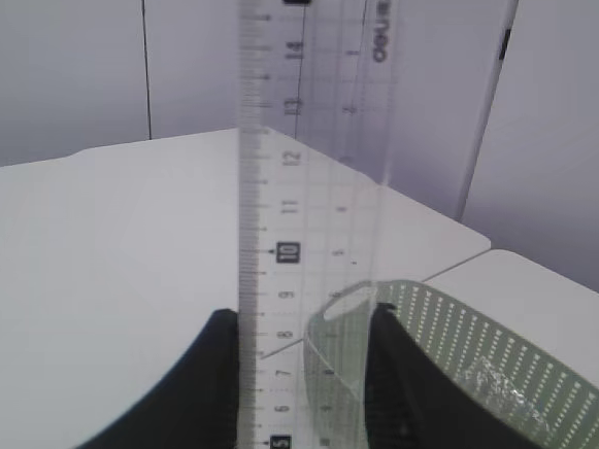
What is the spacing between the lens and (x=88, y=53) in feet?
2.80

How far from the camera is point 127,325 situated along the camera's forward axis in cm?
52.9

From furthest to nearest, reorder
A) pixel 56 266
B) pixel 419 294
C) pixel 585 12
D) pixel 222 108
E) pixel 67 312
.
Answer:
pixel 222 108
pixel 585 12
pixel 56 266
pixel 67 312
pixel 419 294

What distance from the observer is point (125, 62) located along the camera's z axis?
0.90 m

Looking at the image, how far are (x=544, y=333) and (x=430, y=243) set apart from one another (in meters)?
0.20

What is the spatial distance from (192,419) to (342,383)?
0.05 m

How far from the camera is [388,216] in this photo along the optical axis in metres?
0.81

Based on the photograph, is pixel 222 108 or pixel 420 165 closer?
pixel 420 165

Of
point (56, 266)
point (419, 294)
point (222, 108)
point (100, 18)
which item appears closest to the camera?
point (419, 294)

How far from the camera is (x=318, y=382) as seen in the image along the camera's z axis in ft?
0.39

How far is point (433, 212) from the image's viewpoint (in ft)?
2.76

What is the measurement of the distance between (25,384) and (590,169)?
2.370 feet

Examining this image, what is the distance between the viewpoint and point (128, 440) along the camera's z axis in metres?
0.07

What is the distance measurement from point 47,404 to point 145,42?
2.227ft

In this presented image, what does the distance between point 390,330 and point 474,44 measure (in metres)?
0.78

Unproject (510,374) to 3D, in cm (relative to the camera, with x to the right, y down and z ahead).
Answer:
(18.0, 12.7, 44.0)

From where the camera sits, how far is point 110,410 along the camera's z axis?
0.43m

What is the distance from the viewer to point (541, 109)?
73.4 centimetres

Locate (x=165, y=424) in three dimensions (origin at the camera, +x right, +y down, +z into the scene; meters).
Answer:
(-0.019, 0.029, 0.074)

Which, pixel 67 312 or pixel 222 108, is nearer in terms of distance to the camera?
pixel 67 312

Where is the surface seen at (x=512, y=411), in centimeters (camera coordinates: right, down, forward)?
(17.8, 15.6, 43.2)

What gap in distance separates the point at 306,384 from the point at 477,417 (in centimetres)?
5.0

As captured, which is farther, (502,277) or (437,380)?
(502,277)
